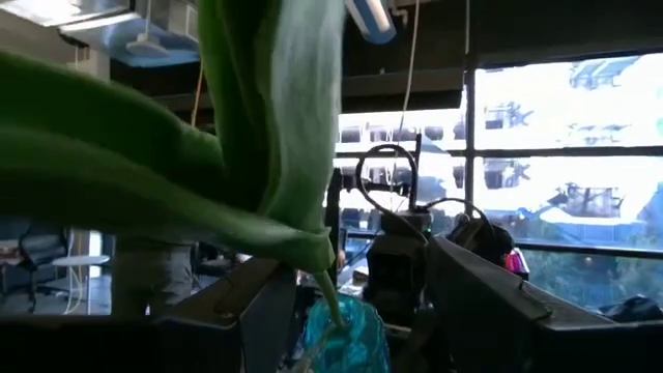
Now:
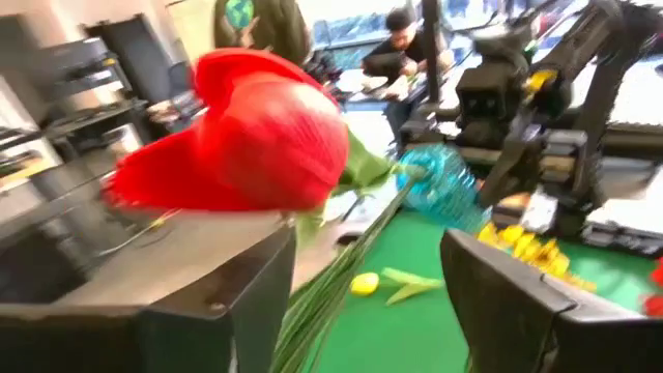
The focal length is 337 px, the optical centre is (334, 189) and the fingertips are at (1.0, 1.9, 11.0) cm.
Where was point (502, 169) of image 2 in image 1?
[417, 343]
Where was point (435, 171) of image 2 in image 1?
[354, 325]
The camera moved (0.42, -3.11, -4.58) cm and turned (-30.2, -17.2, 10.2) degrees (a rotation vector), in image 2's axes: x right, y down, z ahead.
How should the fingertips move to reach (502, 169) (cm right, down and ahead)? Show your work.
Match in image 1: (417, 343)
Lens distortion: small
With the camera's turn undone = (417, 343) rotated by (30.2, 17.2, -10.2) degrees = (538, 135)
Parallax in x = 538 - 502 = 36 px
Pixels from centre = 538 - 334 = 204 px
Depth = (focal length · move right - pixels from centre · move ahead) / parallax = (337 · 0.42 - 204 · (-4.58)) / 36 = (141.54 - (-934.32)) / 36 = 1075.86 / 36 = 29.9 cm
Right of the camera = (x - centre x) · depth / focal length = (502 - 334) · 29.9 / 337 = 14.9 cm
Down from the camera = (y - centre y) · depth / focal length = (169 - 189) · 29.9 / 337 = -1.8 cm
From the fingertips = (right, down, depth) - fingertips = (14.9, -1.8, 29.9) - (1.0, 1.9, 11.0) = (13.9, -3.7, 18.9) cm
Is that point where the fingertips would close? no
